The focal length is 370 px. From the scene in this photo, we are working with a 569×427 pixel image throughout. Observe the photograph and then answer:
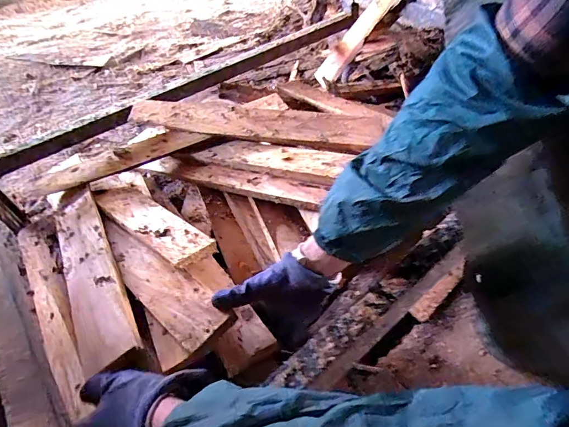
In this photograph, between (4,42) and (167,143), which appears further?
(4,42)

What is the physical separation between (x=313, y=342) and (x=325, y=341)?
0.039ft

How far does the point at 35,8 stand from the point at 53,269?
1742 mm

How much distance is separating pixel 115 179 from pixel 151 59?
30.53 inches

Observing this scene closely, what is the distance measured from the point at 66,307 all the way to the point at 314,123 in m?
0.524

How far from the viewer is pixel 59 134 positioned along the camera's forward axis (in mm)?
676

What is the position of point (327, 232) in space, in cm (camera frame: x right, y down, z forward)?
(4.6, 2.1, 39.5)

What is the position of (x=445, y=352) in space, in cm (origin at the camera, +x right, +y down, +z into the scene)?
(21.3, 18.3, 48.4)

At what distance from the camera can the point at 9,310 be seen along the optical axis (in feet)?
1.152

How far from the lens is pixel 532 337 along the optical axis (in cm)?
39.7

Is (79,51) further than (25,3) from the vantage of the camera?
No

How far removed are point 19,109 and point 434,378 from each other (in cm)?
135.4

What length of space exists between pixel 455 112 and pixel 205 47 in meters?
1.247

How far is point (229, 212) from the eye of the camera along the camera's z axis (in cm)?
68.4

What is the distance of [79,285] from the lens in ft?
1.771

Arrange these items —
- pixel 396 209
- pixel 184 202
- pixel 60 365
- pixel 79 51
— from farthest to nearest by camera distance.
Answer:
pixel 79 51 → pixel 184 202 → pixel 60 365 → pixel 396 209

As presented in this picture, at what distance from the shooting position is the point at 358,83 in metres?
1.045

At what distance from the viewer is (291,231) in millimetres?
635

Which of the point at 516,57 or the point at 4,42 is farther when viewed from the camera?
the point at 4,42

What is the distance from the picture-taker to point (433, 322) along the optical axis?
1.687 feet

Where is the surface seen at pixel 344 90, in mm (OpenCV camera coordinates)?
(161, -329, 985)

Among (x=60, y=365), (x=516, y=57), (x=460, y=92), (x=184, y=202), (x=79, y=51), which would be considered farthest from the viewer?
(x=79, y=51)

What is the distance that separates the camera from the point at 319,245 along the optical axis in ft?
1.397
